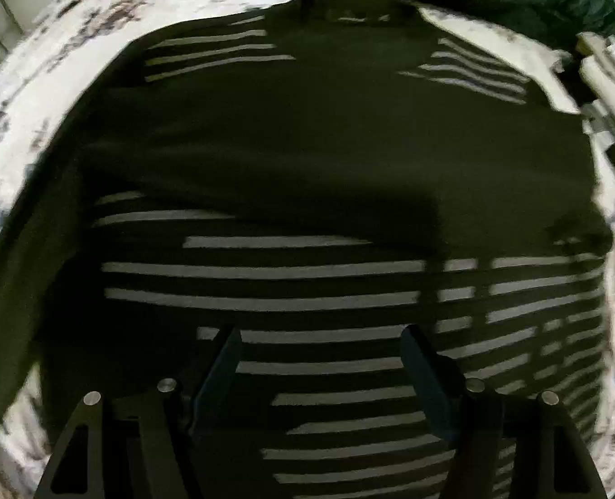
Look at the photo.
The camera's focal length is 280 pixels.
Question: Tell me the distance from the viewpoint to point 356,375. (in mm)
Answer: 146

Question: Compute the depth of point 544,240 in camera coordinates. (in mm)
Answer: 167

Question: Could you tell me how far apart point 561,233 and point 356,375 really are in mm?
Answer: 212

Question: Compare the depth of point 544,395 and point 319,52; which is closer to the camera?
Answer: point 544,395

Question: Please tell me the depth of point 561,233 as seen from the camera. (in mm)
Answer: 167

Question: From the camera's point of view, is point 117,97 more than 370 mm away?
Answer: no

